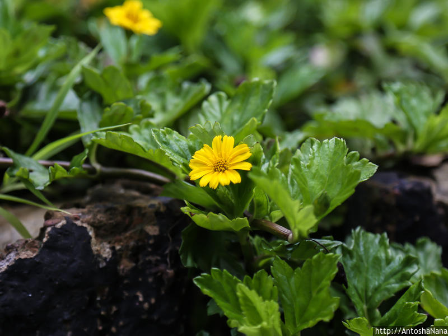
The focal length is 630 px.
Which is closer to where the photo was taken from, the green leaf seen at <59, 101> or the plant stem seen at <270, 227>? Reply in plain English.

The plant stem is in front.

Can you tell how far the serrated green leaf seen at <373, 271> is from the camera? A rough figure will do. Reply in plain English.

The depth is 22 centimetres.

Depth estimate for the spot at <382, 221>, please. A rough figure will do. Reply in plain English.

That's 25 centimetres.

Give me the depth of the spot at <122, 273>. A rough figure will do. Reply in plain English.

The camera is 22 centimetres from the spot at <122, 273>.

